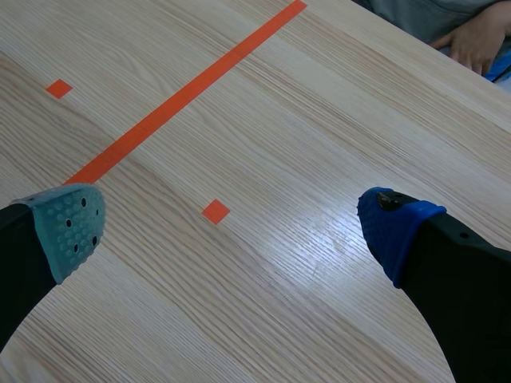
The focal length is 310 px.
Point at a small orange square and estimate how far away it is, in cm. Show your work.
Location: (215, 211)
Endpoints: (208, 218), (223, 204)
Span in pixels = √((223 - 208)² + (218 - 204)²) = 21 px
True span ≈ 1.9 cm
Distance from the camera = focal length × true span / span in pixels = 310 × 1.9 / 21 = 28.0 cm
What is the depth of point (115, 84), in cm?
34.3
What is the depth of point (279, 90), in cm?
37.4
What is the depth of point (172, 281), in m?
0.267
